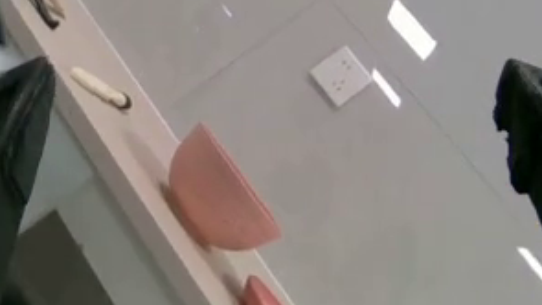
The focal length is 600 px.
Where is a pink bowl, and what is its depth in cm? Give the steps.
Position in the image: (223, 212)
Opposite edges: (177, 152), (249, 249)
Size in the image = √((249 − 177)² + (249 − 152)²) = 121 px
Physical size ≈ 12.2 cm
Depth = focal length × physical size ÷ size in the image = 600 × 12.2 ÷ 121 = 60.5 cm
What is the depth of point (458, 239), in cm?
99.8
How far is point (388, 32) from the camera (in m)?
1.111
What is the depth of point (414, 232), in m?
1.014
